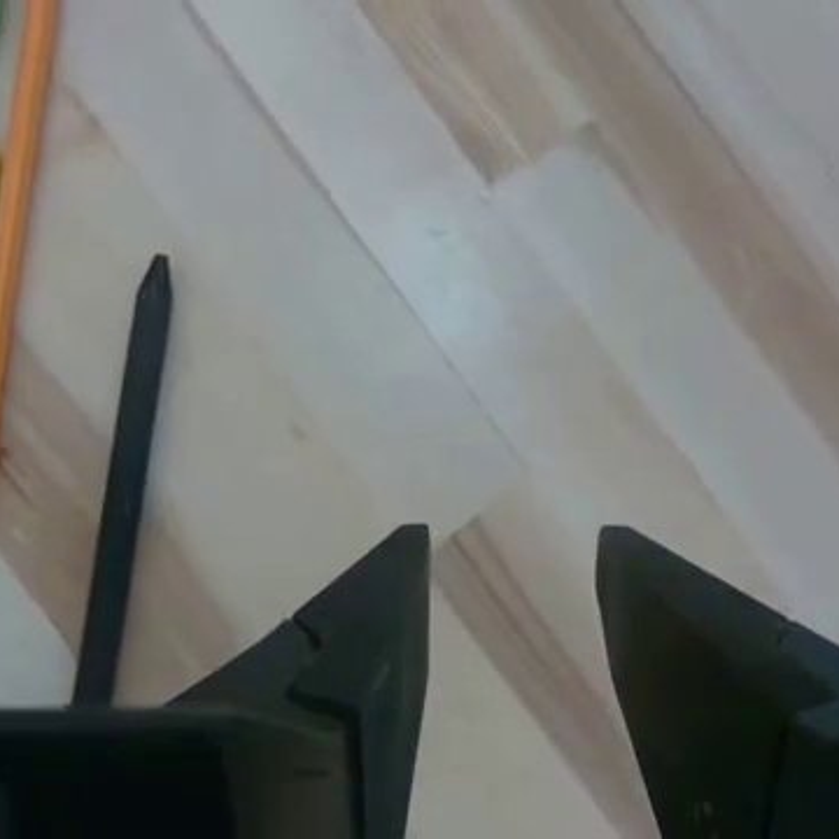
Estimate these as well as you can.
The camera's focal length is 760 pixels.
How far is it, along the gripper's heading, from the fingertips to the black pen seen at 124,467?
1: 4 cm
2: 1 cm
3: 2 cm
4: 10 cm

4

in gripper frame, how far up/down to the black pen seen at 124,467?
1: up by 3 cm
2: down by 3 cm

2

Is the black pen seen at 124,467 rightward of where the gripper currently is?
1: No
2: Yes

1

